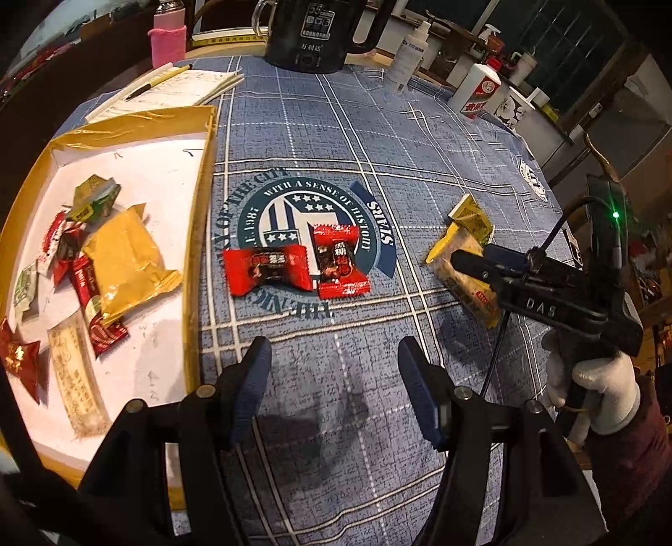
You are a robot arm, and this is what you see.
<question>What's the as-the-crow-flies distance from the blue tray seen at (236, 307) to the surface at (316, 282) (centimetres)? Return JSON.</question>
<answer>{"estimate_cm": null}</answer>
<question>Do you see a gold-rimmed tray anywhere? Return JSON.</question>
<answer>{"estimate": true}</answer>
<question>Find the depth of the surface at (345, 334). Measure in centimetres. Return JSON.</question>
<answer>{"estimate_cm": 18}</answer>
